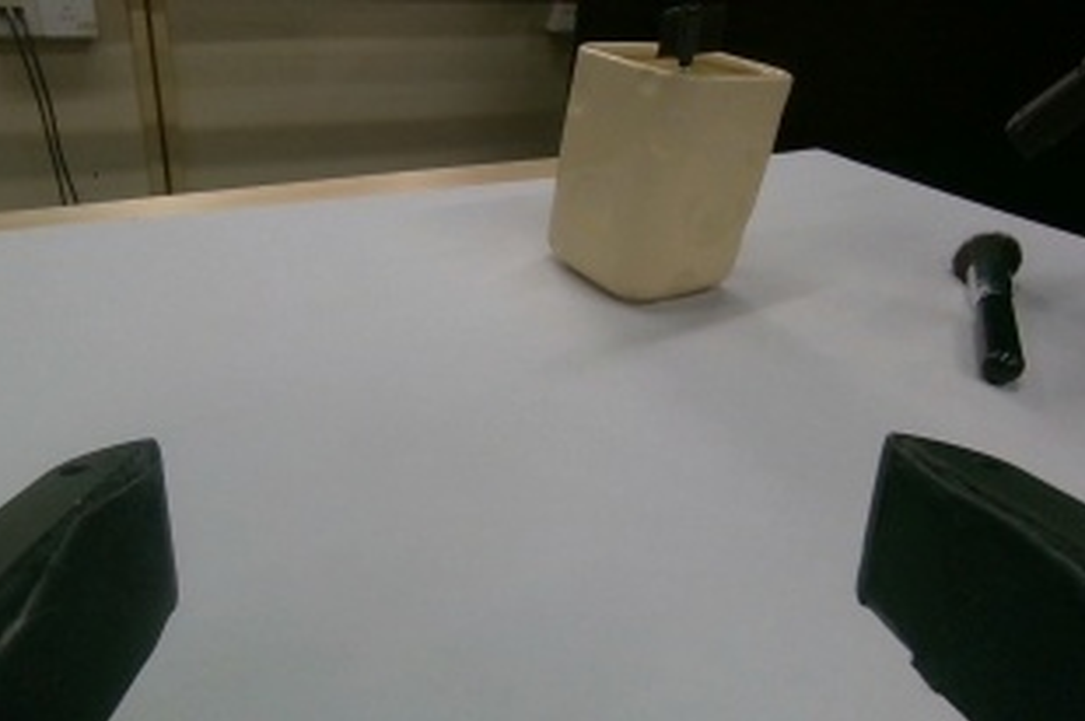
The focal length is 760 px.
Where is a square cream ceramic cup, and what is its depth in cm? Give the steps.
Pixel: (670, 127)
Opposite edges: (638, 298), (684, 71)
Size in the image = √((684 − 638)² + (298 − 71)²) = 232 px
Physical size ≈ 10.4 cm
Distance from the camera = focal length × physical size / size in the image = 760 × 10.4 / 232 = 34.1 cm
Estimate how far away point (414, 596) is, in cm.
21.3
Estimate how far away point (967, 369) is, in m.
0.358
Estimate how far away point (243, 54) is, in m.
1.418
